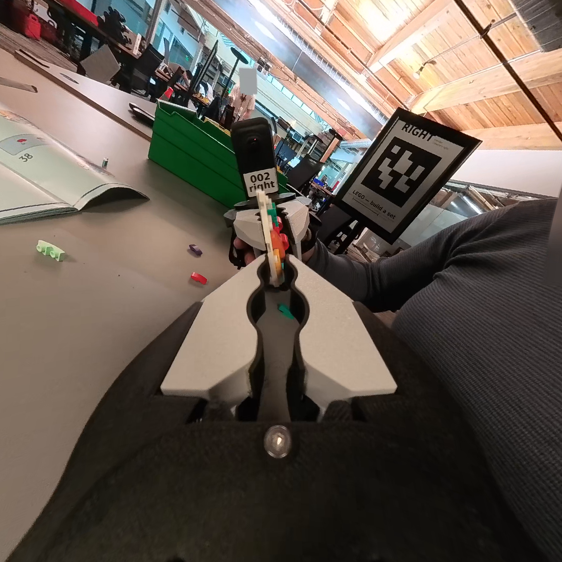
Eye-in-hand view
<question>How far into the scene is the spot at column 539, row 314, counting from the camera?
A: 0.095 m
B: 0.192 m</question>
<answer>B</answer>
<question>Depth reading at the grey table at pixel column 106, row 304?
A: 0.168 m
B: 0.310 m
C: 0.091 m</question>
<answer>A</answer>
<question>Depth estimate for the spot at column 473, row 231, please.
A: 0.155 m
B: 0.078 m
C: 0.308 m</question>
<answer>C</answer>
